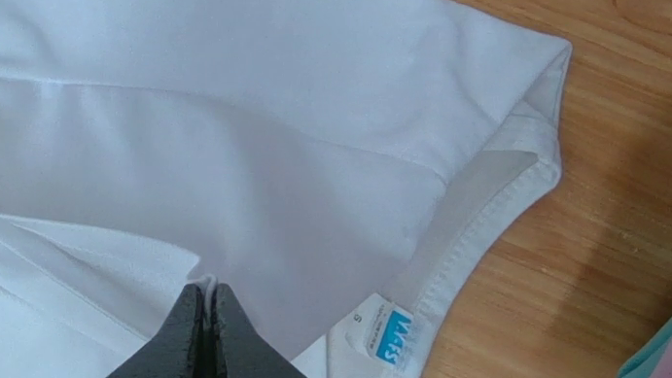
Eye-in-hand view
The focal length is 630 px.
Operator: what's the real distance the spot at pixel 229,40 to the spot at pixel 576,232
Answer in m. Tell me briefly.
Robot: Estimated: 0.16 m.
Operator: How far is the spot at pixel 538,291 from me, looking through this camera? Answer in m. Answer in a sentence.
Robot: Its depth is about 0.28 m.
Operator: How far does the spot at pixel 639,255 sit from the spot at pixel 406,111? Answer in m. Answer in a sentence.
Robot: It's about 0.11 m.
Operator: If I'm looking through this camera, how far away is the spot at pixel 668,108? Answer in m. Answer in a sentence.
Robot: I'd estimate 0.28 m.
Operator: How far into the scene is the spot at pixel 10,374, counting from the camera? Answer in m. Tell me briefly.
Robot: Roughly 0.26 m from the viewpoint.
